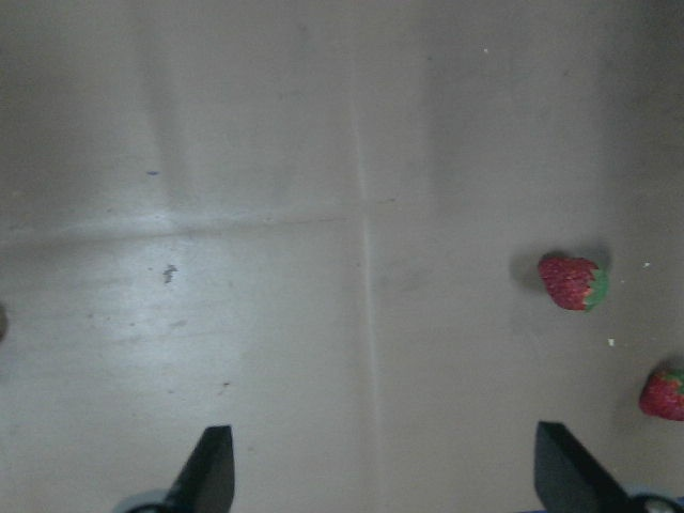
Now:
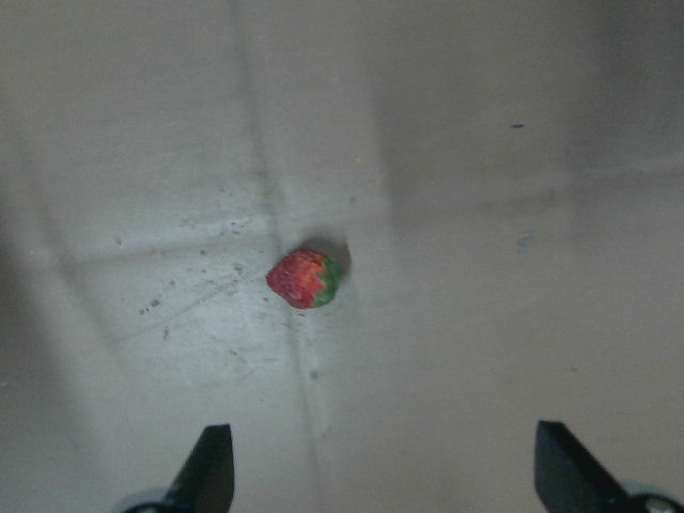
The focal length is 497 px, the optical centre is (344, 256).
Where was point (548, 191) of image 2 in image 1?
[185, 231]
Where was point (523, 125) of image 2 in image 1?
[156, 173]
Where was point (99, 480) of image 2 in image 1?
out of view
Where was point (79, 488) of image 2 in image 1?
out of view
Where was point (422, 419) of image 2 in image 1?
[98, 419]
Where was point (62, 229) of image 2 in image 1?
out of view
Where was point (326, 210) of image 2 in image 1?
out of view
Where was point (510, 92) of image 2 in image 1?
[141, 143]
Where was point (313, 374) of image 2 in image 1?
out of view
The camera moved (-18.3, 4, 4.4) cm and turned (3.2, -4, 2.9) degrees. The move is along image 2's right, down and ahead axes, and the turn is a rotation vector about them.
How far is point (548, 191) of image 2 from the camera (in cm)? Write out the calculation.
In image 1: (185, 231)
Lens distortion: small
With the camera's turn undone = (185, 231) rotated by (-3.2, 4, -2.9) degrees = (222, 266)
Parallax in x = 222 − 548 = -326 px
Pixels from centre = 222 − 344 = -122 px
Depth = (focal length × move right − pixels from centre × move ahead) ÷ parallax = (497 × (-18.3) − (-122) × 4.4) ÷ (-326) = (-9095.1 − (-536.8)) ÷ (-326) = -8558.3 ÷ (-326) = 26.3 cm
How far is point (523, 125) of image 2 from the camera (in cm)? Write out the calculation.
In image 1: (156, 173)
Lens distortion: small
With the camera's turn undone = (156, 173) rotated by (-3.2, 4, -2.9) degrees = (193, 211)
Parallax in x = 193 − 523 = -330 px
Pixels from centre = 193 − 344 = -151 px
Depth = (focal length × move right − pixels from centre × move ahead) ÷ parallax = (497 × (-18.3) − (-151) × 4.4) ÷ (-330) = (-9095.1 − (-664.4)) ÷ (-330) = -8430.7 ÷ (-330) = 25.5 cm
